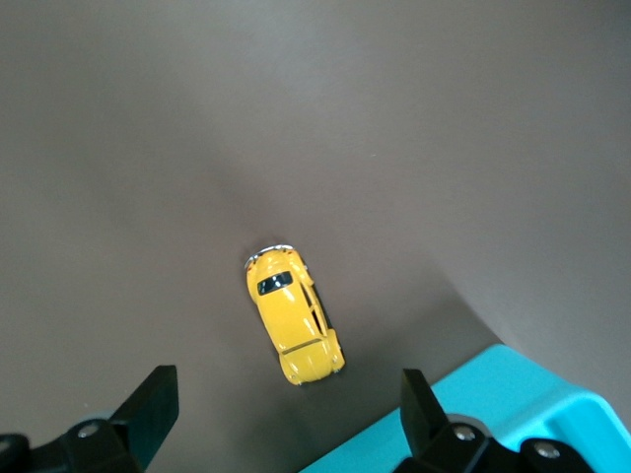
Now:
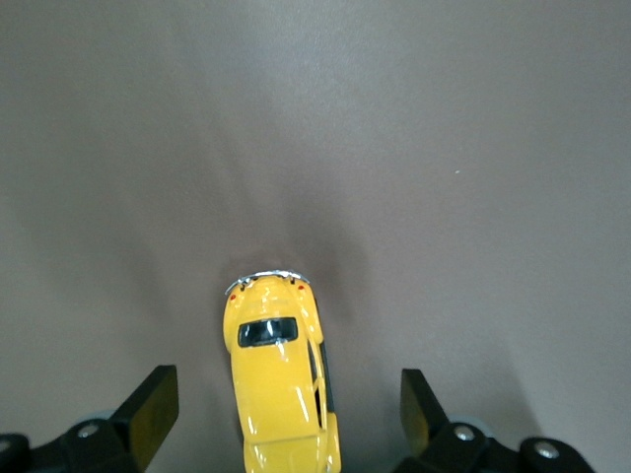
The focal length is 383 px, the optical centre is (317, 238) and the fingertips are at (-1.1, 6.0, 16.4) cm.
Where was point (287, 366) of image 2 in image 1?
[291, 300]
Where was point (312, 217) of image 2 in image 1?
[286, 207]
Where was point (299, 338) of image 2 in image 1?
[294, 282]
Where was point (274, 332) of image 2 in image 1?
[279, 282]
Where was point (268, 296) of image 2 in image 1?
[271, 262]
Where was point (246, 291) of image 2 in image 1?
[257, 263]
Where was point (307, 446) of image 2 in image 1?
[316, 347]
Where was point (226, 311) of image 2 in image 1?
[247, 279]
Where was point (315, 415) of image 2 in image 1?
[315, 326]
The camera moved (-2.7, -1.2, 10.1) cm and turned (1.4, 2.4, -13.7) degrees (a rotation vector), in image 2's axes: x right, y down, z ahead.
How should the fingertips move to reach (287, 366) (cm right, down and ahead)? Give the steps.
In image 1: (291, 300)
Lens distortion: small
Without the rotation = (291, 300) rotated by (-1.4, -2.4, 13.7) degrees = (260, 300)
Shift in y = 300 − 366 = -66 px
Pixels from centre = 300 − 238 = 62 px
Depth = (focal length × move down − pixels from centre × move ahead) ÷ shift = (383 × (-1.2) − 62 × 10.1) ÷ (-66) = (-459.6 − 626.2) ÷ (-66) = -1085.8 ÷ (-66) = 16.5 cm
Right of the camera = (x − centre x) × depth ÷ focal length = (287 − 317) × 16.5 ÷ 383 = -1.3 cm
Down from the camera = (y − centre y) × depth ÷ focal length = (366 − 238) × 16.5 ÷ 383 = 5.5 cm
Offset = (right, down, depth) − fingertips = (-1.3, 5.5, 16.5) − (-1.1, 6.0, 16.4) = (-0.2, -0.5, 0.1) cm
Between the fingers? yes
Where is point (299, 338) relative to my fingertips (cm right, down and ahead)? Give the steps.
In image 1: (294, 282)
Lens distortion: small
Without the rotation = (294, 282) rotated by (-1.4, -2.4, 13.7) degrees = (267, 283)
Shift in y = 283 − 338 = -55 px
Pixels from centre = 283 − 238 = 45 px
Depth = (focal length × move down − pixels from centre × move ahead) ÷ shift = (383 × (-1.2) − 45 × 10.1) ÷ (-55) = (-459.6 − 454.5) ÷ (-55) = -914.1 ÷ (-55) = 16.6 cm
Right of the camera = (x − centre x) × depth ÷ focal length = (299 − 317) × 16.6 ÷ 383 = -0.8 cm
Down from the camera = (y − centre y) × depth ÷ focal length = (338 − 238) × 16.6 ÷ 383 = 4.3 cm
Offset = (right, down, depth) − fingertips = (-0.8, 4.3, 16.6) − (-1.1, 6.0, 16.4) = (0.3, -1.7, 0.2) cm
Between the fingers? maybe
